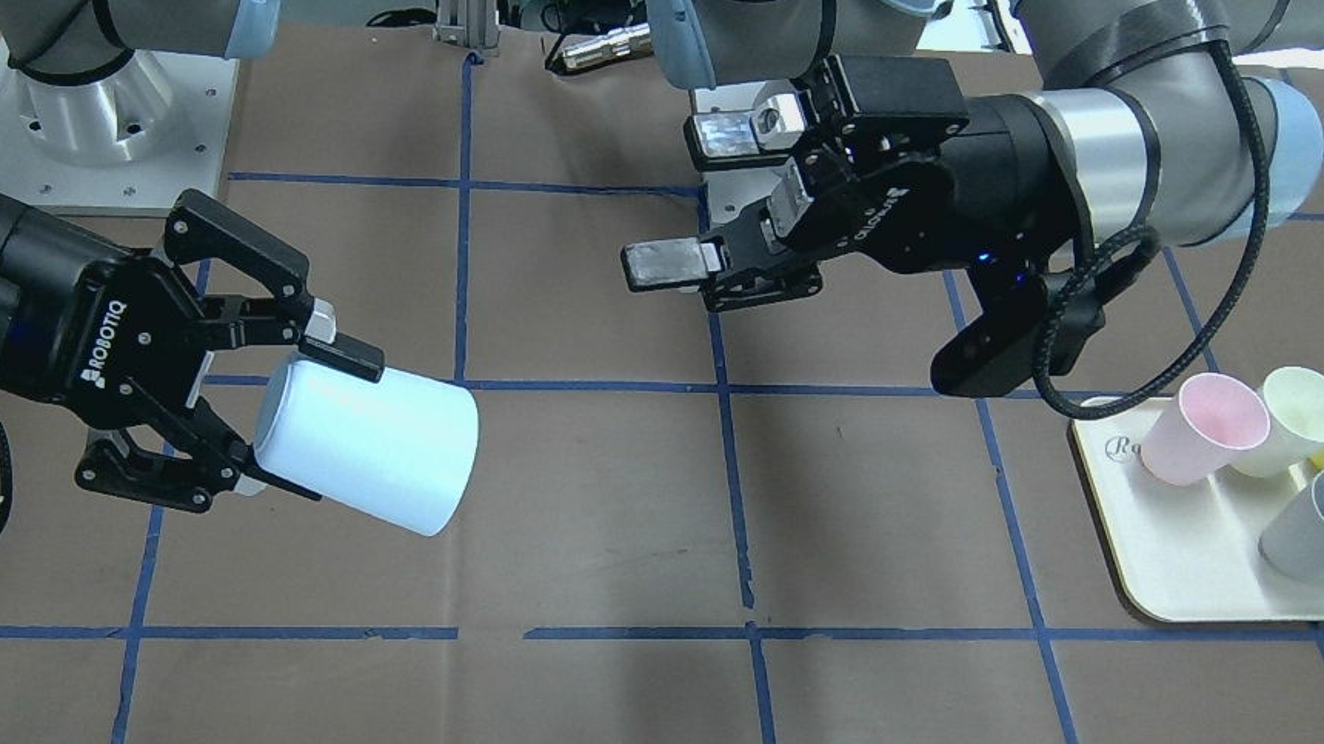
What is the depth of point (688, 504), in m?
0.917
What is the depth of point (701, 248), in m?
0.497
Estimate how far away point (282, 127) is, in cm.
111.5
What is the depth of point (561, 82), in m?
1.155
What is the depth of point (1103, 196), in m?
0.462
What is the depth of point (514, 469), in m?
0.929
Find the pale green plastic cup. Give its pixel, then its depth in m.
(1304, 412), 0.932 m
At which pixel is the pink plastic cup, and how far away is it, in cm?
(1212, 416), 93.0 cm
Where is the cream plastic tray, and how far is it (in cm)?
(1170, 552), 91.2 cm
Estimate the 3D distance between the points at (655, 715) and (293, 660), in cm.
28.4
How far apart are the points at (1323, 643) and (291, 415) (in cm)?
87.1
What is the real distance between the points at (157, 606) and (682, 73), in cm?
63.6
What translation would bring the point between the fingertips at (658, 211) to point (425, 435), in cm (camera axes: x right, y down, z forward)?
-10.0, 9.1, 3.6
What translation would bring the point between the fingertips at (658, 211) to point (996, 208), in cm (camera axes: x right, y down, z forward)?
14.3, -0.3, 0.6
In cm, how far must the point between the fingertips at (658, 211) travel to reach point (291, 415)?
17.8
